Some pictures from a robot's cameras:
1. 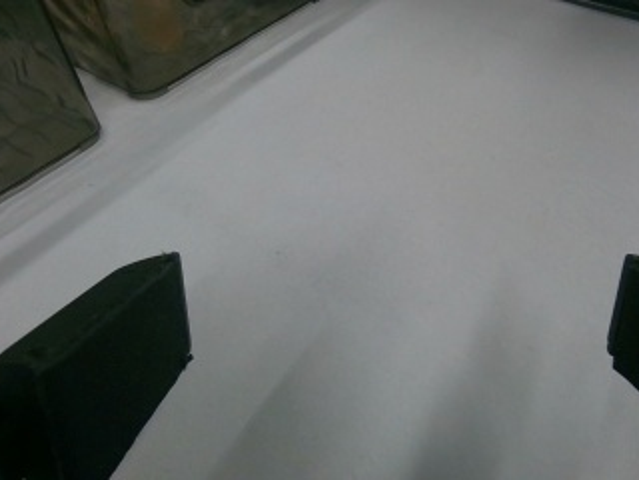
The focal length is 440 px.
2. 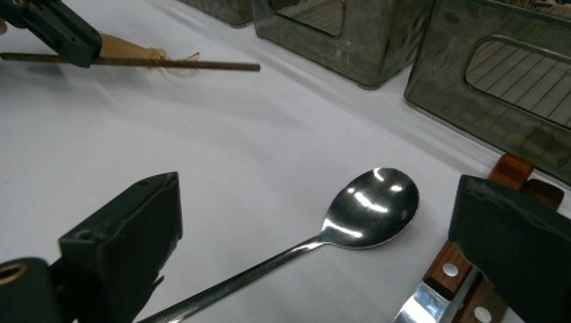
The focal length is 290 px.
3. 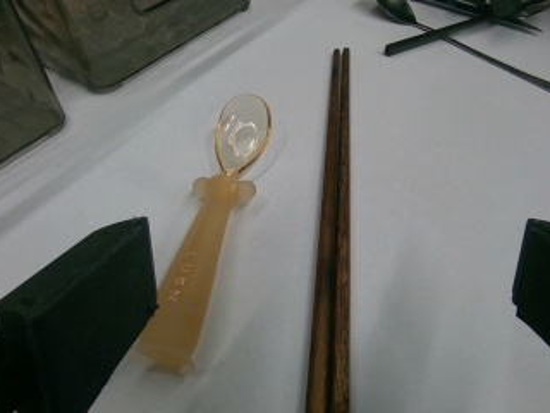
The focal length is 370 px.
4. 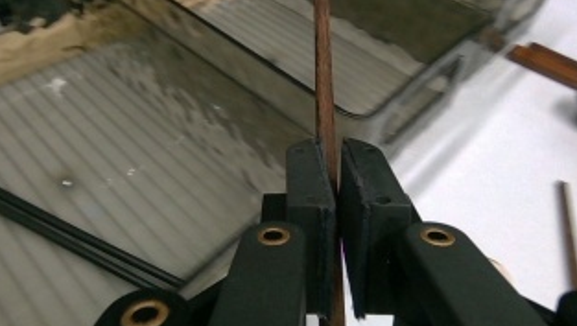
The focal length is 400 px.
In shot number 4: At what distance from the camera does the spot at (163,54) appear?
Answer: 23 centimeters
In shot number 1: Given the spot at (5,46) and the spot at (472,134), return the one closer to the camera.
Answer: the spot at (5,46)
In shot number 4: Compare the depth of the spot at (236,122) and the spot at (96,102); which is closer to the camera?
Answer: the spot at (236,122)
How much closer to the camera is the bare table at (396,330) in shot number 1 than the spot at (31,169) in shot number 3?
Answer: 4 centimeters
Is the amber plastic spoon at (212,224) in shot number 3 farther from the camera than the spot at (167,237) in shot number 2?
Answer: yes
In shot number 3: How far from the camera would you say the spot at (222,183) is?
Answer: 16 centimeters
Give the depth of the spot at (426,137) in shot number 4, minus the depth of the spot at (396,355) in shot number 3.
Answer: 16 centimeters
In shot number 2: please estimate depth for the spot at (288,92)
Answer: 23 centimeters
